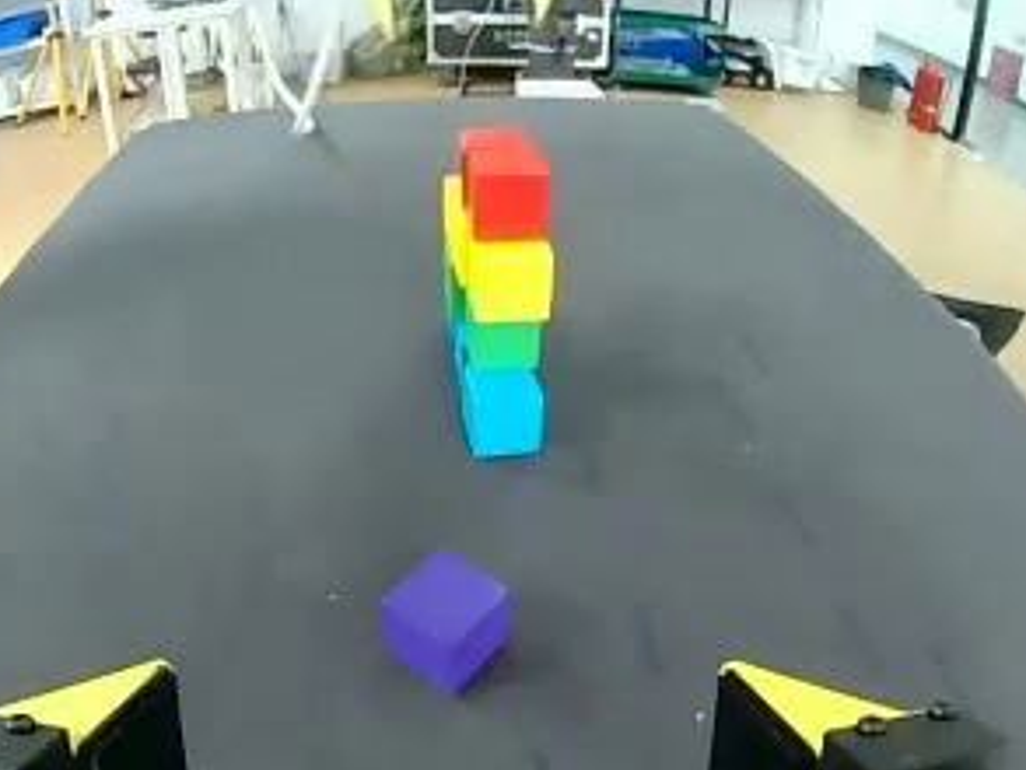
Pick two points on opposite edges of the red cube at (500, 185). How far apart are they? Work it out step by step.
True size ≈ 3.5 cm
Opposite edges: (463, 185), (551, 185)
Apparent size = 551 − 463 = 88 px
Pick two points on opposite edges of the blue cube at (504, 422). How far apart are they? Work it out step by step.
True size ≈ 3.9 cm
Opposite edges: (504, 369), (504, 456)
Apparent size = 456 − 369 = 87 px
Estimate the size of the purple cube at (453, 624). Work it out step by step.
True size ≈ 3.8 cm
Opposite edges: (406, 577), (487, 659)
Apparent size = √((487 − 406)² + (659 − 577)²) = 115 px
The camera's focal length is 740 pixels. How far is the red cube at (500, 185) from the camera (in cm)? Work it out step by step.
Distance = focal length × true size / apparent size = 740 × 3.5 / 88 = 29.4 cm
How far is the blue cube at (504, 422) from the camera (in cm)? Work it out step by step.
Distance = focal length × true size / apparent size = 740 × 3.9 / 87 = 33.2 cm
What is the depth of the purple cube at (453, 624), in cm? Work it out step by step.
Distance = focal length × true size / apparent size = 740 × 3.8 / 115 = 24.5 cm
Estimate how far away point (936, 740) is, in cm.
6.5
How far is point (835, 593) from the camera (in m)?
0.26
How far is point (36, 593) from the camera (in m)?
0.26
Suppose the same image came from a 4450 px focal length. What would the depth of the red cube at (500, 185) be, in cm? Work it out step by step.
Distance = focal length × true size / apparent size = 4450 × 3.5 / 88 = 177.0 cm
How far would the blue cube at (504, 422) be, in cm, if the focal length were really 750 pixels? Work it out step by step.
Distance = focal length × true size / apparent size = 750 × 3.9 / 87 = 33.6 cm
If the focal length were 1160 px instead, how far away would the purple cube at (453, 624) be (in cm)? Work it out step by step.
Distance = focal length × true size / apparent size = 1160 × 3.8 / 115 = 38.3 cm
